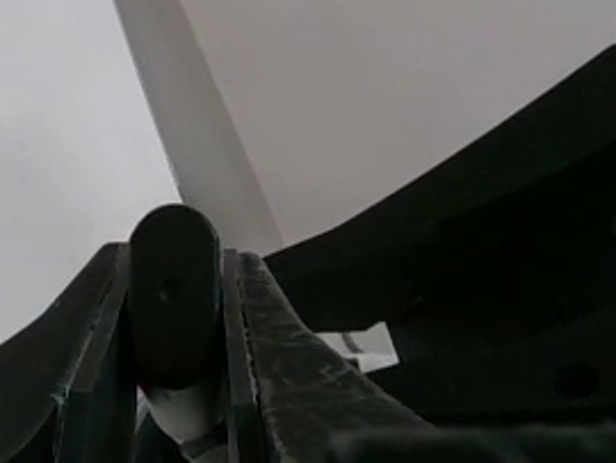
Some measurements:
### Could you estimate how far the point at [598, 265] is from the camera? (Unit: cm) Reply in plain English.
The distance between the lens and the point at [598, 265] is 20.9 cm.

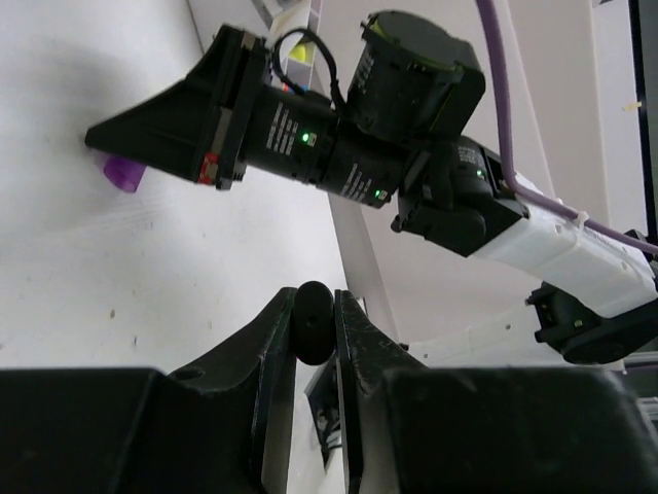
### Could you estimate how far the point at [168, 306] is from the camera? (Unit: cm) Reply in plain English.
The distance between the lens and the point at [168, 306] is 31.9 cm.

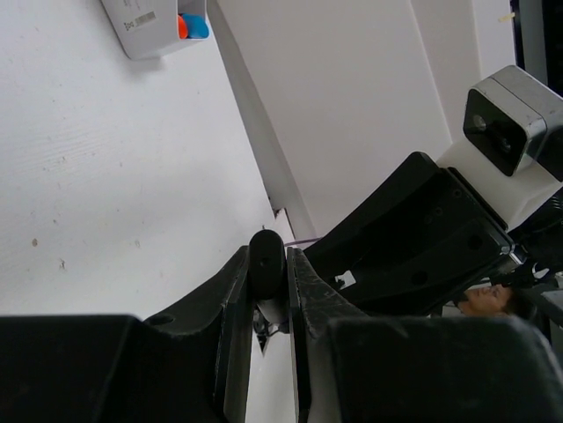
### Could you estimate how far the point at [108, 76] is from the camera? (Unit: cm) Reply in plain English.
The distance between the lens and the point at [108, 76] is 36.8 cm.

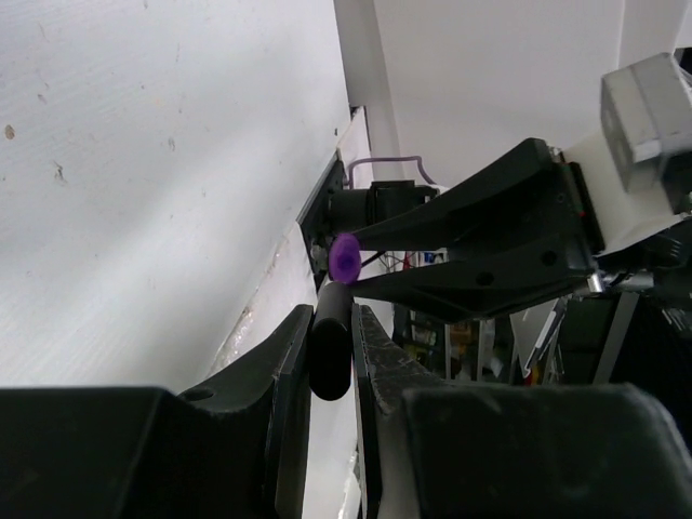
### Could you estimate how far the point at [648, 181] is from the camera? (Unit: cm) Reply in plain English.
The distance between the lens and the point at [648, 181] is 16.8 cm.

